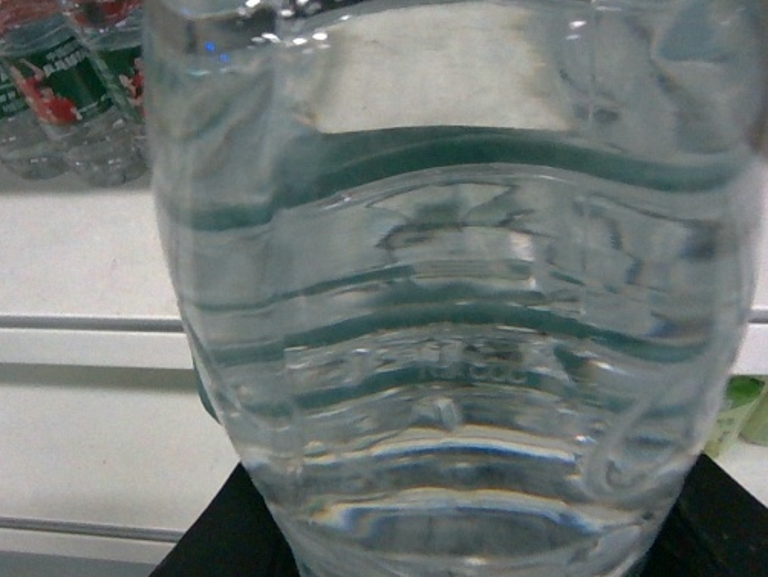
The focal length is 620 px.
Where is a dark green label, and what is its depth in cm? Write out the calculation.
Position in the image: (61, 86)
Edges: (43, 50), (79, 121)
Apparent span = √((79 - 43)² + (121 - 50)²) = 80 px
Physical span ≈ 4.9 cm
Distance from the camera = focal length × physical span / apparent span = 620 × 4.9 / 80 = 38.0 cm
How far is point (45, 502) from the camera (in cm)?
56.6
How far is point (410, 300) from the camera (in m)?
0.092
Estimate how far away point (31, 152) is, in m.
0.444
